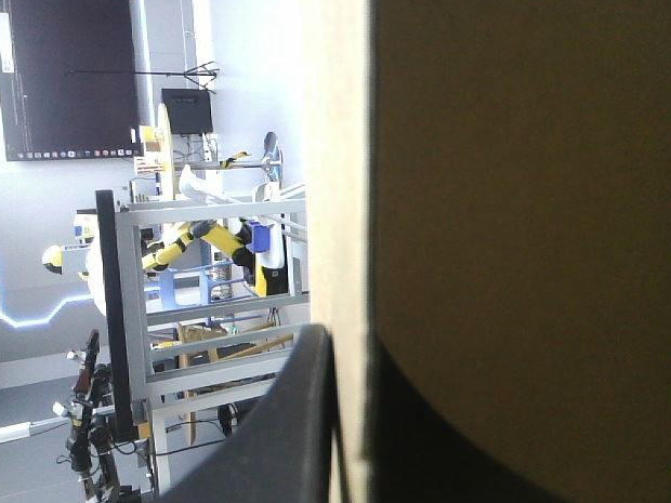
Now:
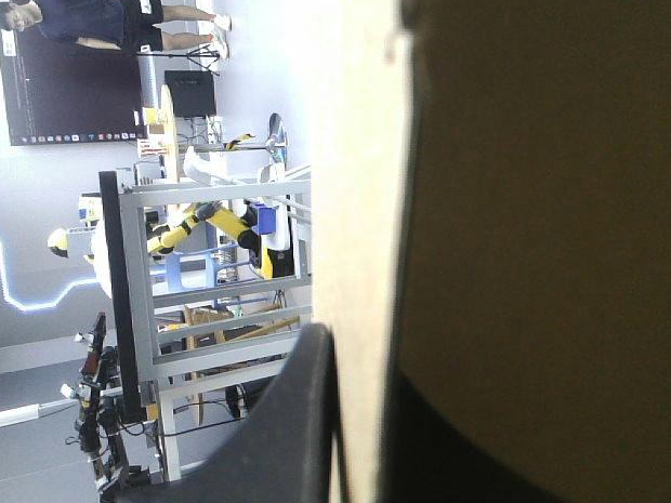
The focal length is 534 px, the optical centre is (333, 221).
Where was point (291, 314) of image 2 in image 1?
[285, 332]
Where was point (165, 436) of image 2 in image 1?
[156, 455]
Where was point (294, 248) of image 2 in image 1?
[289, 266]
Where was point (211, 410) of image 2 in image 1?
[203, 429]
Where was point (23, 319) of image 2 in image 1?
[14, 336]
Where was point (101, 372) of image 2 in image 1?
[93, 390]
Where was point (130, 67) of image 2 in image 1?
[128, 85]
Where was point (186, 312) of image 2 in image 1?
[179, 329]
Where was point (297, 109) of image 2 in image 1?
[292, 128]
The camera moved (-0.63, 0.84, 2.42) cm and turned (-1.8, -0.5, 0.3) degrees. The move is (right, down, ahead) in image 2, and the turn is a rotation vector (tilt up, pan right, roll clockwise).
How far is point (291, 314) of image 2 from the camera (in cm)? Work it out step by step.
In image 1: (285, 332)
Lens distortion: small
Without the rotation = (285, 332) rotated by (1.8, 0.5, -0.3) degrees = (291, 315)
Disparity in y = 315 - 314 = 1 px, too small to triangulate
Estimated depth: about 305.2 cm
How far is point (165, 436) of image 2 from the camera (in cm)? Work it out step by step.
In image 1: (156, 455)
Lens distortion: small
Without the rotation = (156, 455) rotated by (1.8, 0.5, -0.3) degrees = (165, 436)
Disparity in x = 165 - 165 = 0 px, too small to triangulate
Estimated depth: about 199.5 cm
